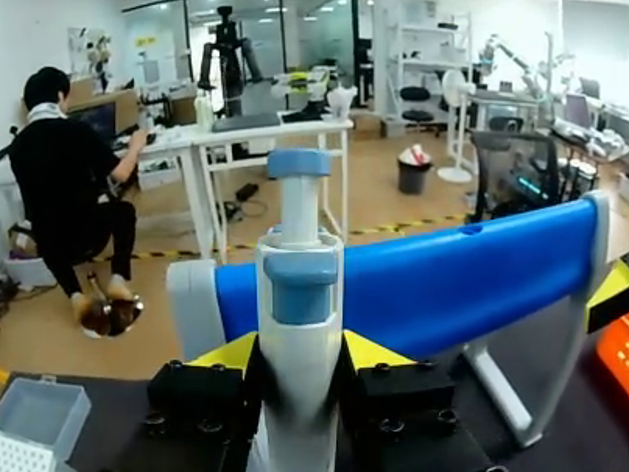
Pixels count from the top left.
**Need to know the nearer one: the point at (481, 408) or the point at (184, 207).**
the point at (481, 408)

**Pick the nearer of the point at (340, 151) and the point at (106, 97).**
the point at (340, 151)

**What depth would a depth sensor at the camera report for the point at (122, 299)?**
1.45 m

**What's the distance to the point at (153, 30) from the camera position?**
4.20 m

**Find the depth of the point at (390, 97).**
4.30 m

**Length of the straight line joining the point at (481, 408) and the point at (153, 30)?**
6.00 m

**What distance is there between the point at (340, 151) and the point at (122, 299)?**
1.35 m

